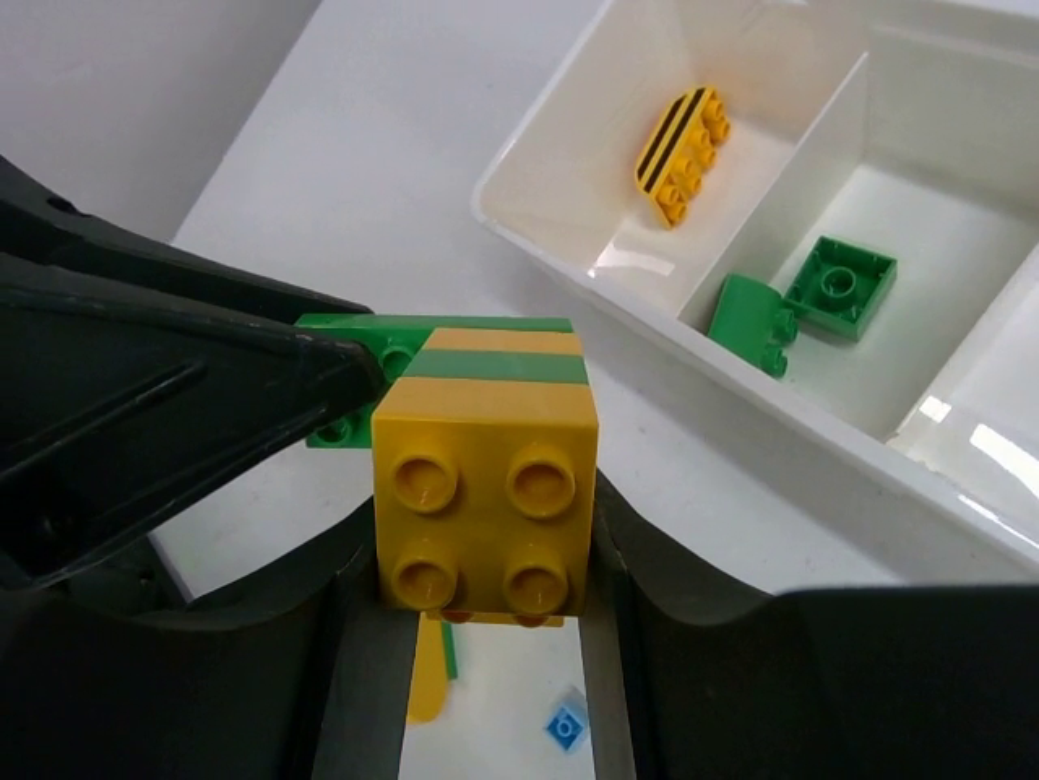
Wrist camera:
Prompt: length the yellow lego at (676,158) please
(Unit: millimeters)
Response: 63 millimeters

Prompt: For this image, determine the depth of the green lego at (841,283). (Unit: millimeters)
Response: 265 millimeters

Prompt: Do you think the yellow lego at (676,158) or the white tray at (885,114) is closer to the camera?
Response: The white tray

